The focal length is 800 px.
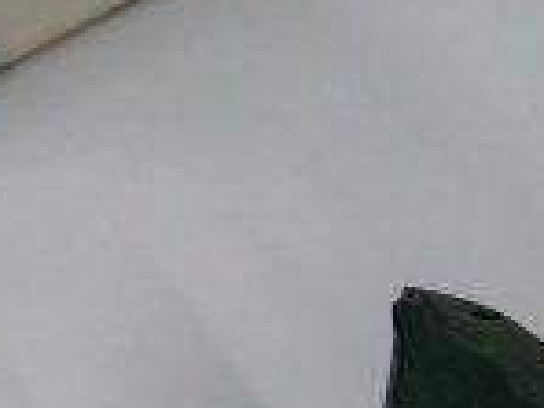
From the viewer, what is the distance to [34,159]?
0.284 metres

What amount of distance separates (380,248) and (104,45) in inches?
5.73

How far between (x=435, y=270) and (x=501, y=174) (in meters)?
0.040

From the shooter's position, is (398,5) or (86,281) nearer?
(86,281)

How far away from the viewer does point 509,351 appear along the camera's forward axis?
0.290 ft

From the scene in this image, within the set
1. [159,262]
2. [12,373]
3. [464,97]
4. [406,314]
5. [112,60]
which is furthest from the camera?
[112,60]

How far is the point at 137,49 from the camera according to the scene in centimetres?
31.7

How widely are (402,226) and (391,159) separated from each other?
1.06 inches

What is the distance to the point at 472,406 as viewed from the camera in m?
0.088

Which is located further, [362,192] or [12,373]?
[362,192]

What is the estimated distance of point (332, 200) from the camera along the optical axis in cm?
25.9

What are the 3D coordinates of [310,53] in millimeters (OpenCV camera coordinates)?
(12, -54, 305)

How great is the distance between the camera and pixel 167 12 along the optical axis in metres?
0.330

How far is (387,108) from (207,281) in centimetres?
8.7

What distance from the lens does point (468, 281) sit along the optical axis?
9.26 inches

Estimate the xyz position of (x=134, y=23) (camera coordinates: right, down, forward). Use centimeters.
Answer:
(-5.6, -7.3, 32.8)

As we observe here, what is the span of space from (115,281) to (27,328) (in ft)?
0.103

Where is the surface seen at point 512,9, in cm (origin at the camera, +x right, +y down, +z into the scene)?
(7.9, -6.6, 30.9)

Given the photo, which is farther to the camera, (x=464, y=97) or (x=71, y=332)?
(x=464, y=97)

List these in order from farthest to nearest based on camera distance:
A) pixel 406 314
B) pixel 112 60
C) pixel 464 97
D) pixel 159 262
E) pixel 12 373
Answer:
pixel 112 60 → pixel 464 97 → pixel 159 262 → pixel 12 373 → pixel 406 314

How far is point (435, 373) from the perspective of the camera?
94 mm

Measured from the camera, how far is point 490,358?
0.087 metres
